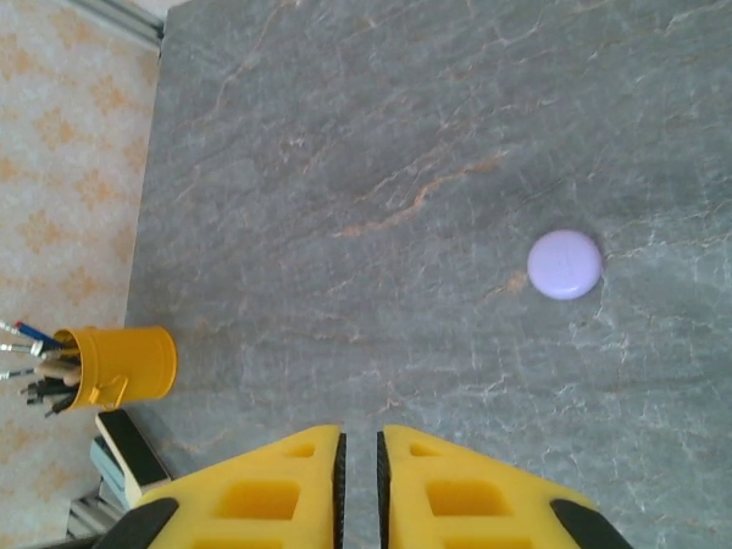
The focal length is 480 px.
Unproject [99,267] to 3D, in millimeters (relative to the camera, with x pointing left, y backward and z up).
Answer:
(402, -711, 10)

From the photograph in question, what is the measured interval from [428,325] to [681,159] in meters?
0.217

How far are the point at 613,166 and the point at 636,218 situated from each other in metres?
0.041

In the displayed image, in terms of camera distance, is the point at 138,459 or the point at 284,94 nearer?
the point at 284,94

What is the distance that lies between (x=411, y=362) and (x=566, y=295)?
0.142 metres

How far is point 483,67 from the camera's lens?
39.8 cm

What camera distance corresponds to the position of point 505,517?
6.1 centimetres

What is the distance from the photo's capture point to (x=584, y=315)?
340 mm

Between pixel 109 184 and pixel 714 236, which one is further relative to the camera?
pixel 109 184

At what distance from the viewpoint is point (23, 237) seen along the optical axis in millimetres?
624

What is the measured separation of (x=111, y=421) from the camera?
2.032 ft

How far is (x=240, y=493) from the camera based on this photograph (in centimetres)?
7.1

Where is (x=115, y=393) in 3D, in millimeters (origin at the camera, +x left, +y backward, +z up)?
(282, -532, -134)

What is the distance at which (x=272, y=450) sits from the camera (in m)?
0.078

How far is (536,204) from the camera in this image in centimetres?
36.5

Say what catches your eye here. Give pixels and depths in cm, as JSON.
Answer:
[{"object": "closed lilac case", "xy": [565, 265], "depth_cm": 33.1}, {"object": "worktop", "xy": [393, 125], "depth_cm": 44.4}]

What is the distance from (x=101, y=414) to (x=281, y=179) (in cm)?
39.8
